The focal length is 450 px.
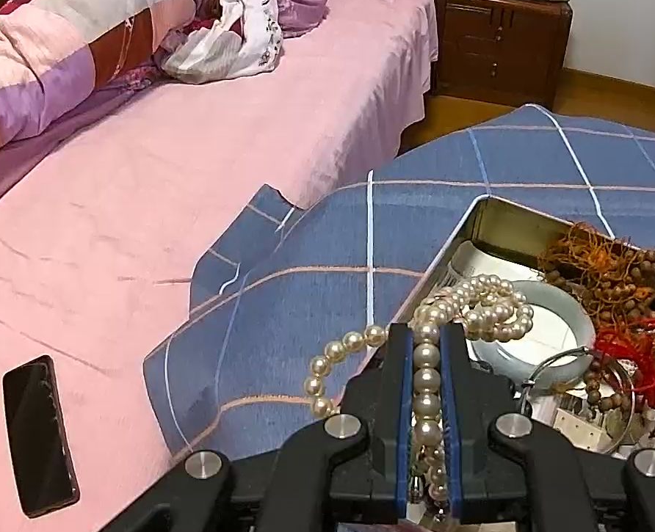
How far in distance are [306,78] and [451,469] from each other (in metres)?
0.893

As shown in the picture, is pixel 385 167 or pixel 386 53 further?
pixel 386 53

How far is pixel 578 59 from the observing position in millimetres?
1743

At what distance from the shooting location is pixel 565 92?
1.761 meters

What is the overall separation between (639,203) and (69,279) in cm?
61.1

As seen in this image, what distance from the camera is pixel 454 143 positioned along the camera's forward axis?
0.370 meters

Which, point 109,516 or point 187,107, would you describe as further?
point 187,107

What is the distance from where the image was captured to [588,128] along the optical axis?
383 mm

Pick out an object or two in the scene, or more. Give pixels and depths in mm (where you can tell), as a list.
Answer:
- red cord pendant (637, 354)
- open metal tin (494, 219): 271 mm
- pink bed (123, 192): 607 mm
- white pearl necklace (487, 302)
- black phone (39, 434)
- pale bangle (553, 311)

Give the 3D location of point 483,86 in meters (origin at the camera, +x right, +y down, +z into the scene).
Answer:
(0.606, -0.717, 1.621)

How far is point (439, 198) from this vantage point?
1.049 ft

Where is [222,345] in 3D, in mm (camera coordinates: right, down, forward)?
(-65, 48, 267)

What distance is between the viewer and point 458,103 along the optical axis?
166.5 centimetres

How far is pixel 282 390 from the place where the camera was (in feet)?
0.746

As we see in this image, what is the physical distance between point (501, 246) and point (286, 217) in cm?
31.5

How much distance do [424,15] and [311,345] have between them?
1385 mm

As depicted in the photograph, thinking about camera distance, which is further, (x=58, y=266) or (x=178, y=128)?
(x=178, y=128)

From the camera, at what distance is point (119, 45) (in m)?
0.720
